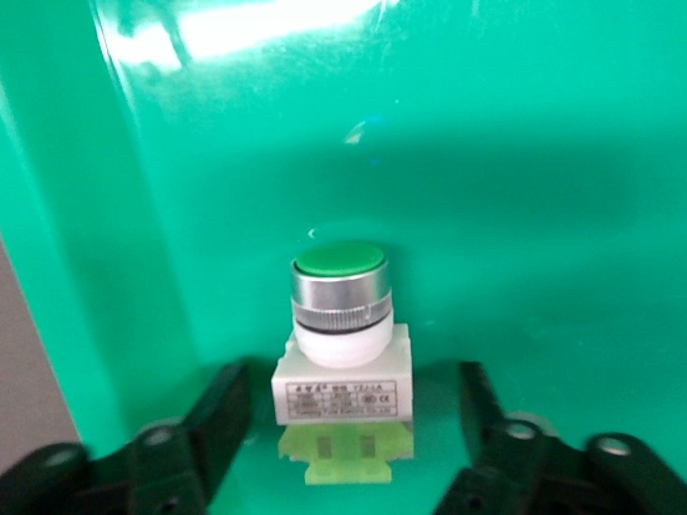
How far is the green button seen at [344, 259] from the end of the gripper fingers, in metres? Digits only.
0.06
